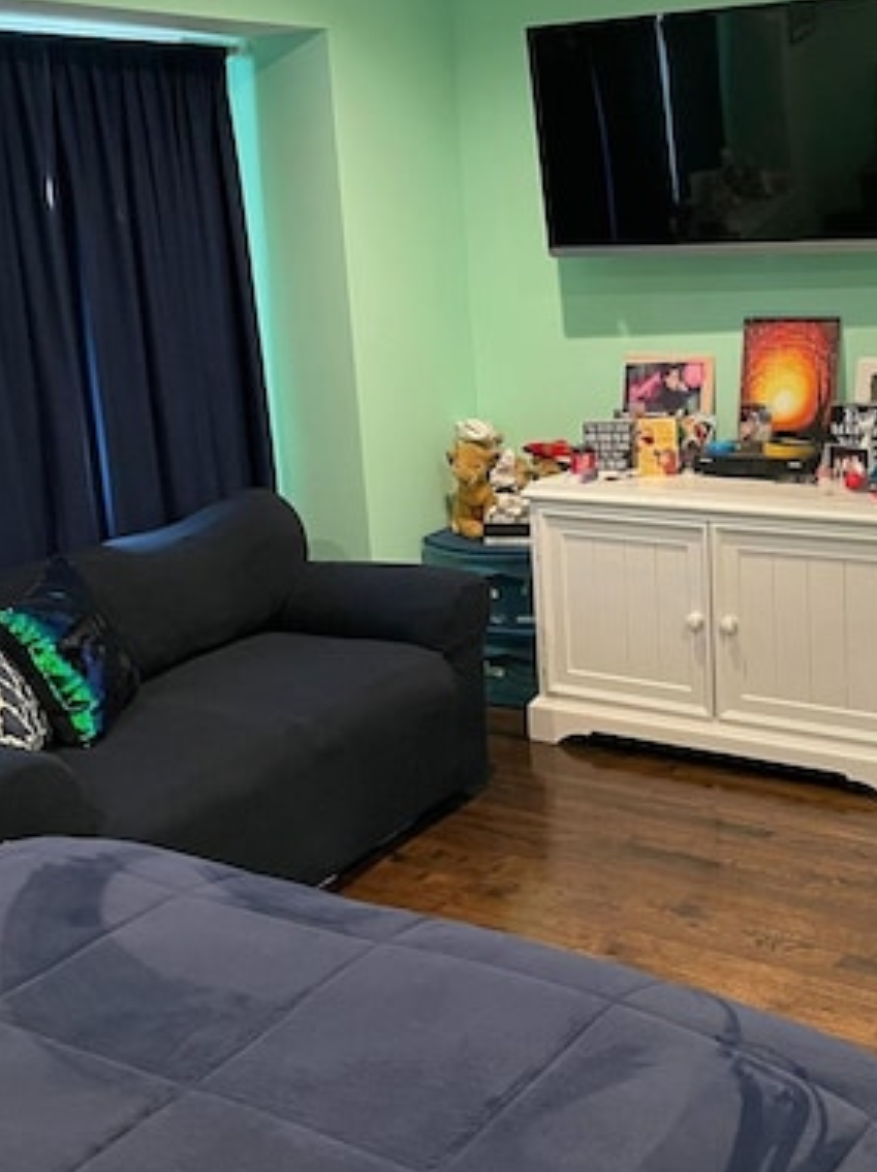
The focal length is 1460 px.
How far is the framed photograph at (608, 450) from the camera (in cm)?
449.2
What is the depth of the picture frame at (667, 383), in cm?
464.5
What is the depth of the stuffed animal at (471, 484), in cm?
483.2
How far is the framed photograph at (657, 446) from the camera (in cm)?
441.8
